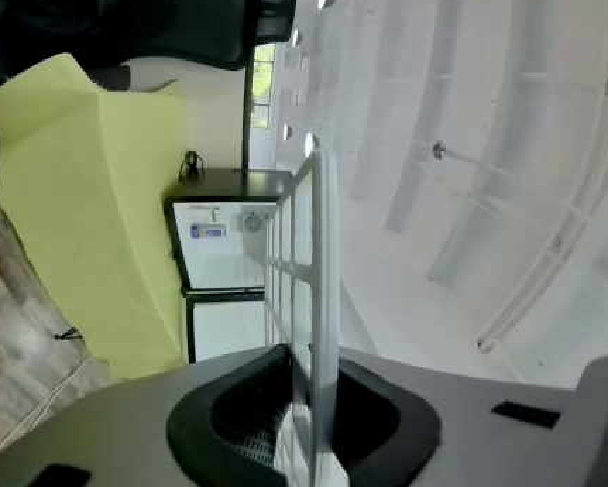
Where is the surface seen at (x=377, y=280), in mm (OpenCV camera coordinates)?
(940, 473, 2631)

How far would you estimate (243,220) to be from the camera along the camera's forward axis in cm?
91.6

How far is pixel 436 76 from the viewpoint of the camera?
2.239 metres

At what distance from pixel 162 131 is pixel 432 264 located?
10.402 feet

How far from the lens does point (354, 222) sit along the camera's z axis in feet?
12.215

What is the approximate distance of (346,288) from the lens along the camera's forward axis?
2453 millimetres

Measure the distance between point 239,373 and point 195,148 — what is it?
1004 millimetres

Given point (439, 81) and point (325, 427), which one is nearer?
point (325, 427)

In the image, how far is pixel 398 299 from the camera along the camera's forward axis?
2380 mm

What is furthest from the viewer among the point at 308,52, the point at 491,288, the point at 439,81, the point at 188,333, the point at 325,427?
the point at 308,52

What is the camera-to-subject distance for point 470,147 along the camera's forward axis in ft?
6.539

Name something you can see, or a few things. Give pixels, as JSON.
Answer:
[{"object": "shelf", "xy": [320, 277]}]

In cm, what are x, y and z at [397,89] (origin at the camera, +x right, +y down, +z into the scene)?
(143.3, -235.3, 268.1)

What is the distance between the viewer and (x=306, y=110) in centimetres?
342.3

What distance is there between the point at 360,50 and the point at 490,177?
265.3cm

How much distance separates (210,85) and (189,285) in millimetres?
836

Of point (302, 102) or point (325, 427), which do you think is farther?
point (302, 102)

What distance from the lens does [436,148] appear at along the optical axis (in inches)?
75.82
